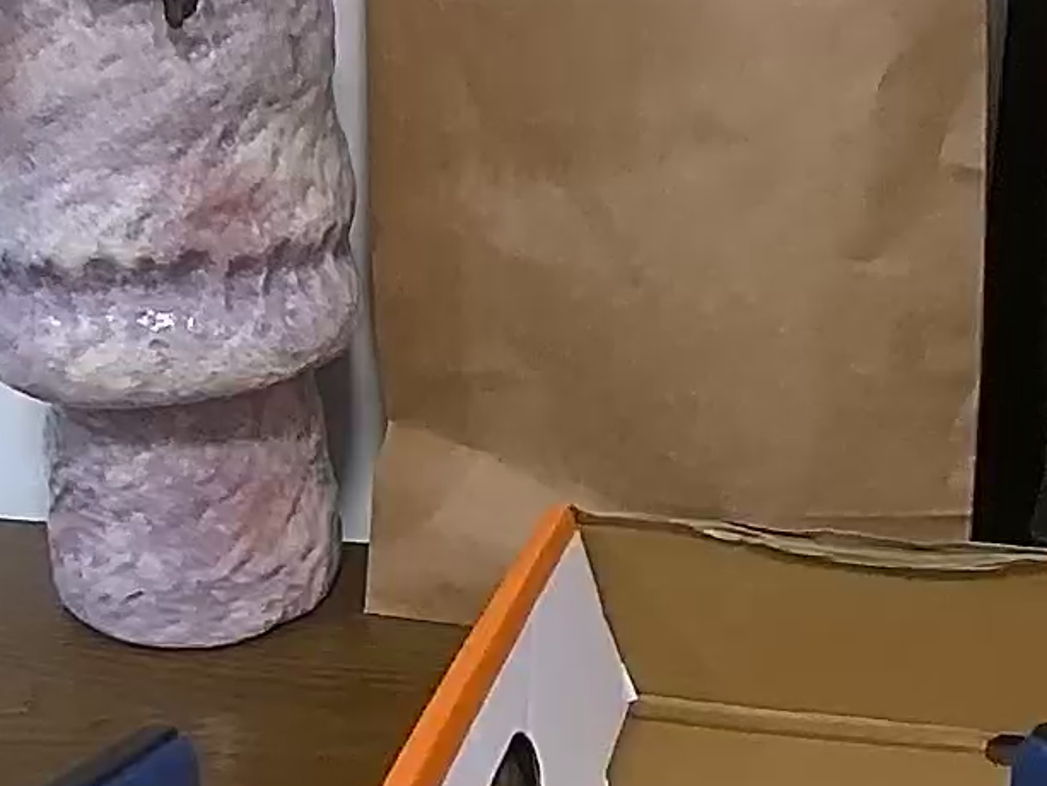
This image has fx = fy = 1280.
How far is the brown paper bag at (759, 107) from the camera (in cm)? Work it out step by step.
True size: about 20.4 cm
Edges: (370, 108), (985, 107)
Size in the image = sqrt((985 - 370)^2 + (108 - 107)^2) = 615 px
Distance from the camera = focal length * true size / size in the image = 1280 * 20.4 / 615 = 42.5 cm
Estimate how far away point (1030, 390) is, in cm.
38.5
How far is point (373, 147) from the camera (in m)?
0.426
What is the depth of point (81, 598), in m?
0.420
